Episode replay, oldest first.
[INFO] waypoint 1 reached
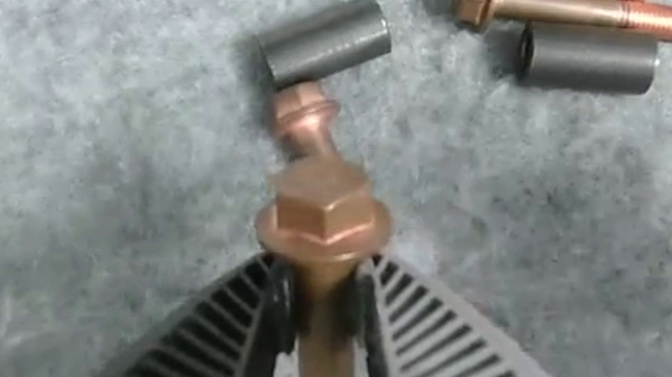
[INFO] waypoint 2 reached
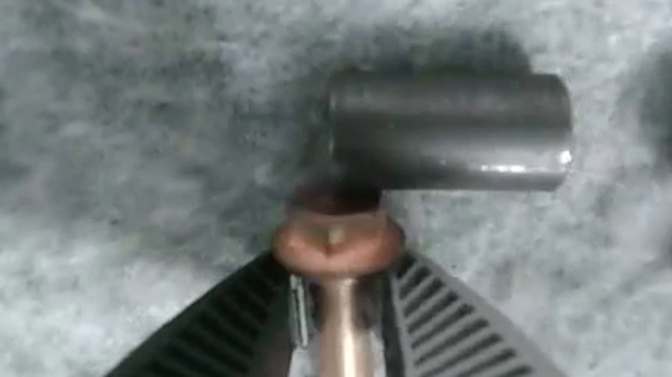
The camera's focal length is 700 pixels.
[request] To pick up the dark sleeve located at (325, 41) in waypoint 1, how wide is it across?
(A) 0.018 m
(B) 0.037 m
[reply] A
